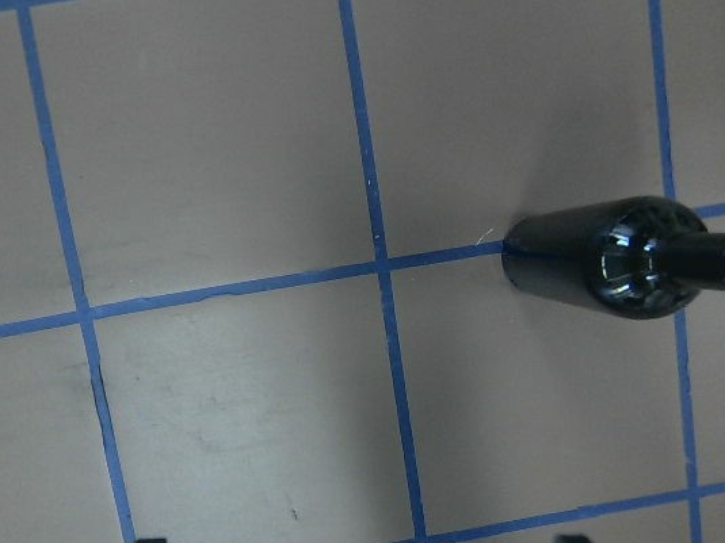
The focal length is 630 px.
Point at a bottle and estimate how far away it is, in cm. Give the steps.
Position in the image: (636, 256)
Edges: (619, 201), (619, 314)
Size in pixels = 314 - 201 = 113 px
Physical size ≈ 6.5 cm
Depth = focal length * physical size / size in pixels = 630 * 6.5 / 113 = 36.2 cm
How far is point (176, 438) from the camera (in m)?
0.513
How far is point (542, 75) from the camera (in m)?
0.494
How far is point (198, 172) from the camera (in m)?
0.489
